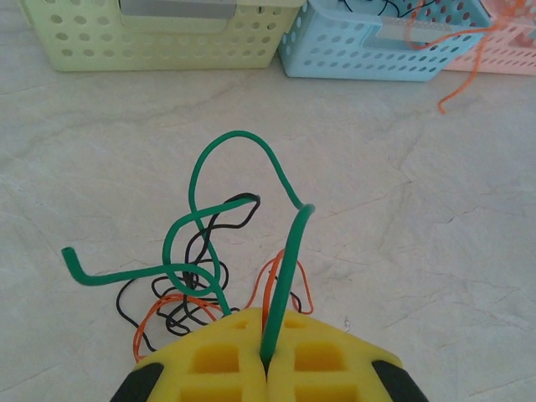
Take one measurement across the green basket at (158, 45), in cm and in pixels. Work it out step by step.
Actual span: about 18.9 cm
Opposite edges: (37, 36), (282, 36)
Apparent span = 282 - 37 = 245 px
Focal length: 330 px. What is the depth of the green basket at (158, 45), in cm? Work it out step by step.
Depth = focal length * actual span / apparent span = 330 * 18.9 / 245 = 25.5 cm
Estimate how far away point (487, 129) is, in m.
0.393
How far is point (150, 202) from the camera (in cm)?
24.5
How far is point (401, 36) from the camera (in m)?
0.289
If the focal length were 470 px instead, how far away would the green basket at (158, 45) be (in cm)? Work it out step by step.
Depth = focal length * actual span / apparent span = 470 * 18.9 / 245 = 36.3 cm
